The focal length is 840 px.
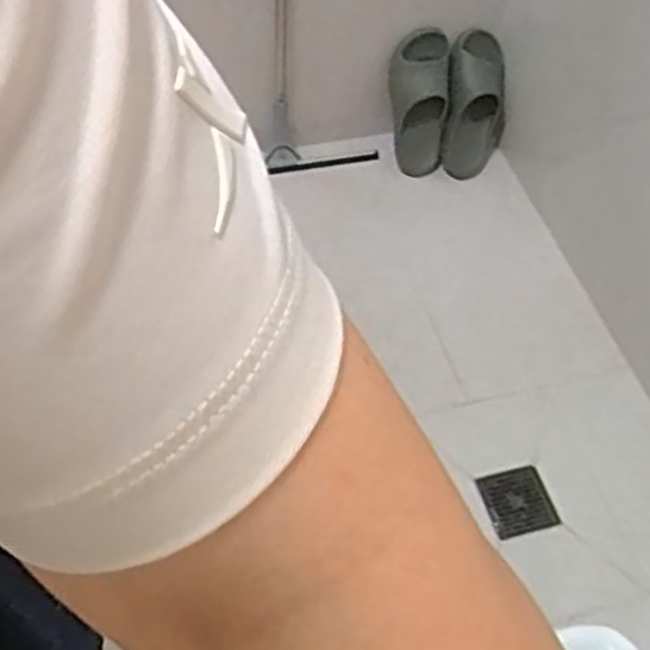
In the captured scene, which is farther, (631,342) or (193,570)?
(631,342)

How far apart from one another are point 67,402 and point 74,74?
0.047 m

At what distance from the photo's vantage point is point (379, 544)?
14.6 cm

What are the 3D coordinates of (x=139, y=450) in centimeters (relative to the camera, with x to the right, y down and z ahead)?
(-2.8, 1.9, 12.8)

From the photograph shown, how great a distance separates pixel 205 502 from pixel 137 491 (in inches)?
0.43

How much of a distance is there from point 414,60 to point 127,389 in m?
1.397

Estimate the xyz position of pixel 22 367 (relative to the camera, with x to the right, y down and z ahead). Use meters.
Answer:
(-0.043, 0.006, 0.117)

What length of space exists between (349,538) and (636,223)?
4.372 ft

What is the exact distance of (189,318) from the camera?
0.126 m

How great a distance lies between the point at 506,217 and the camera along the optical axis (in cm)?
151.8

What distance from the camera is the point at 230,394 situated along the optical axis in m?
0.132

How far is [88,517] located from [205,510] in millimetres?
18

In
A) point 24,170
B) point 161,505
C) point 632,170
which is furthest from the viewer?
point 632,170

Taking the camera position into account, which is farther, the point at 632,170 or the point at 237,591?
the point at 632,170

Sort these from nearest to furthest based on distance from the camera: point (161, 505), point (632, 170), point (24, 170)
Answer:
point (24, 170) < point (161, 505) < point (632, 170)

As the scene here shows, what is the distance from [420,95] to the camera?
1.471m

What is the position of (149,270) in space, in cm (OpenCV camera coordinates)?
(-2.6, -0.8, 12.1)

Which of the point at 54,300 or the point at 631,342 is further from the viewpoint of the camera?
the point at 631,342

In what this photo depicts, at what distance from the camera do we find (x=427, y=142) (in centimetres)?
151.2

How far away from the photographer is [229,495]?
135 mm

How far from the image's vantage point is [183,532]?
0.135 meters

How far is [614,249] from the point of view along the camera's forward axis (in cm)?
139.5

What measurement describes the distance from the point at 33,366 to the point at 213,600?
55 mm
